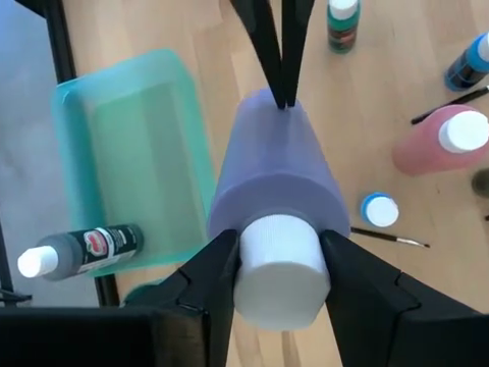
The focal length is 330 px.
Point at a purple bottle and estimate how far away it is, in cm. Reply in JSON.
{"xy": [278, 202], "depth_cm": 10.4}
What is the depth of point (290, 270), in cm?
8.5
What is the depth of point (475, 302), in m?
0.363
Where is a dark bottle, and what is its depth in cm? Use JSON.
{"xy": [72, 253], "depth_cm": 34.1}
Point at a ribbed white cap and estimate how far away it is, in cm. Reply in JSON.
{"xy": [282, 276], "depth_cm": 8.6}
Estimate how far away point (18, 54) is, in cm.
158.4
